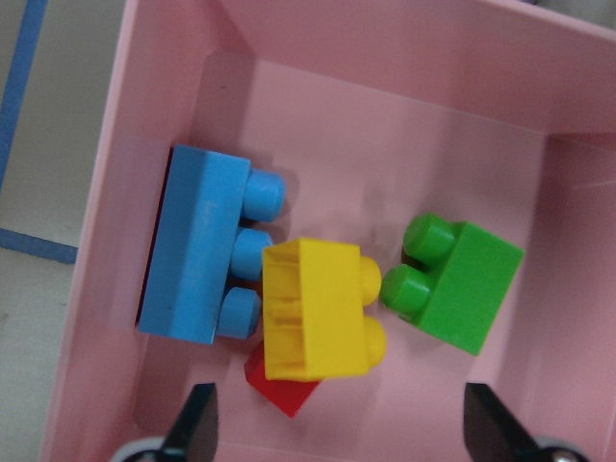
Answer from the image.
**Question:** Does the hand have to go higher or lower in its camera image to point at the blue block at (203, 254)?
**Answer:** up

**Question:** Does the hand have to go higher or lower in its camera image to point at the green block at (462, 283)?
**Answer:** up

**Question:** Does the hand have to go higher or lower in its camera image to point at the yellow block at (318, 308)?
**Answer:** up

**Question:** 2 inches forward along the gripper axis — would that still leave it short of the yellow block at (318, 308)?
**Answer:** no

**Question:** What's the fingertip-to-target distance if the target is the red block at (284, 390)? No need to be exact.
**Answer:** around 3 inches

